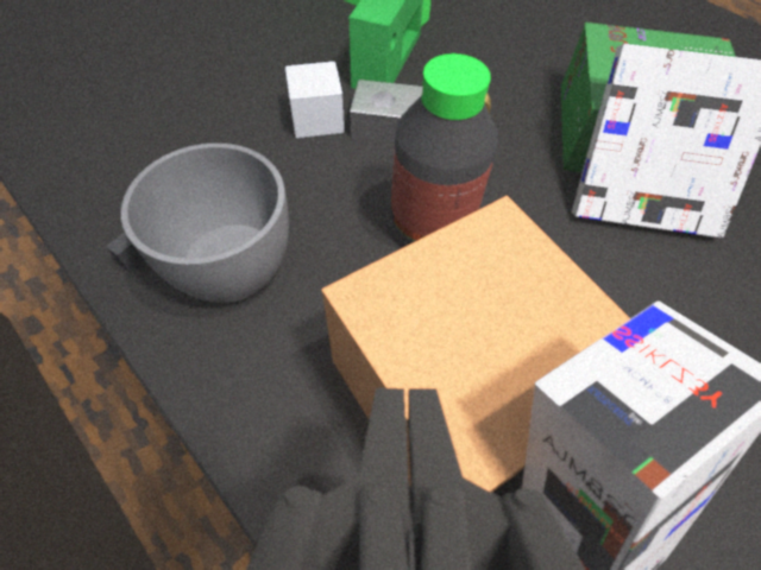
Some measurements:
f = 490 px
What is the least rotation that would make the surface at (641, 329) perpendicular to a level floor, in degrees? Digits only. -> 72
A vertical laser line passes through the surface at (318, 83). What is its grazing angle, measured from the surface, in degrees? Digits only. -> 90
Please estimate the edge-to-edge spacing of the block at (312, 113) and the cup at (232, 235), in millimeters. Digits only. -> 77
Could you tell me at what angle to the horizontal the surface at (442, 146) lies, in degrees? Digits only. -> 58
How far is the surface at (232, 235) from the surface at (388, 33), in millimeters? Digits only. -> 178
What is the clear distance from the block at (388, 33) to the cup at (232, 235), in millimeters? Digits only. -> 144
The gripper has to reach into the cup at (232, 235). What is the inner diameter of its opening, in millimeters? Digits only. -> 74
